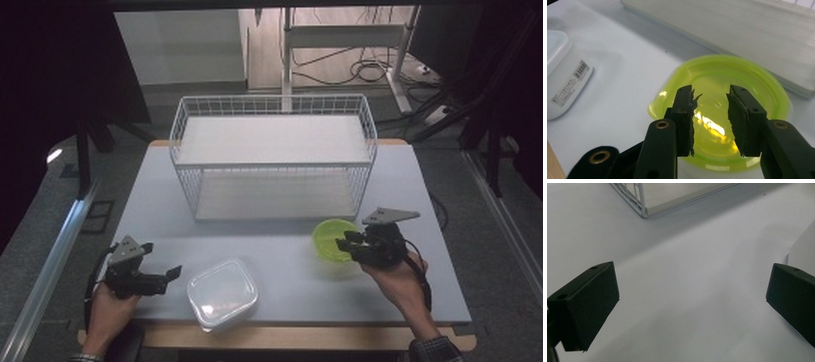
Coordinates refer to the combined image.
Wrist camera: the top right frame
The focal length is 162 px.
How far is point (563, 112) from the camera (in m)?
0.215
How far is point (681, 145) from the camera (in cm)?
7.7
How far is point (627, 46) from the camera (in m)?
0.282
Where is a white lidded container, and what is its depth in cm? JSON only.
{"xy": [557, 70], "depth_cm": 19.5}
